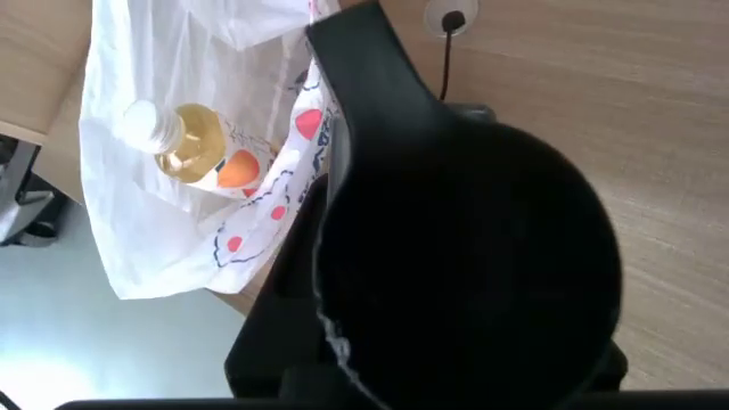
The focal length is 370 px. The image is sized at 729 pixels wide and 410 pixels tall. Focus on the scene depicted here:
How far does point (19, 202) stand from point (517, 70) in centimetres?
177.7

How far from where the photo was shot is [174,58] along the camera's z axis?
0.36 metres

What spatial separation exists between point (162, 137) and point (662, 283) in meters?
0.40

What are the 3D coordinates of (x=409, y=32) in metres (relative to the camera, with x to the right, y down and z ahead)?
(0.053, -0.193, 0.419)

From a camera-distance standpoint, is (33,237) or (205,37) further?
(33,237)

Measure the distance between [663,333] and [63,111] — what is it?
87.1 centimetres

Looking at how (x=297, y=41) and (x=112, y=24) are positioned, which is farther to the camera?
(x=297, y=41)

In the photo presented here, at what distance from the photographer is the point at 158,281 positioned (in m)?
0.32

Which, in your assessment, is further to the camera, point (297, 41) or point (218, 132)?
point (297, 41)

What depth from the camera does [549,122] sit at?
34.1cm

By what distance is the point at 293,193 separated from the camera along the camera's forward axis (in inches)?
12.72

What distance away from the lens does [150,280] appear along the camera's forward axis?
31.9cm

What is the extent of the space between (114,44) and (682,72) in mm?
487

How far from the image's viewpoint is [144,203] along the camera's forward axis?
350mm

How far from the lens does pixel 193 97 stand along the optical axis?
39.0 centimetres

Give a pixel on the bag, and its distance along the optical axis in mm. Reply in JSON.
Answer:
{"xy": [125, 205], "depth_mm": 340}

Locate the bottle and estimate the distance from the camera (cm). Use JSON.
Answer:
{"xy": [188, 142], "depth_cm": 29.2}

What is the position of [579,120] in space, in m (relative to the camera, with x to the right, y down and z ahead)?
(0.194, -0.075, 0.332)

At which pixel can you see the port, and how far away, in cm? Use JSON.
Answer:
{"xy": [452, 19], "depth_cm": 40.2}

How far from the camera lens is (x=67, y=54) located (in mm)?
616
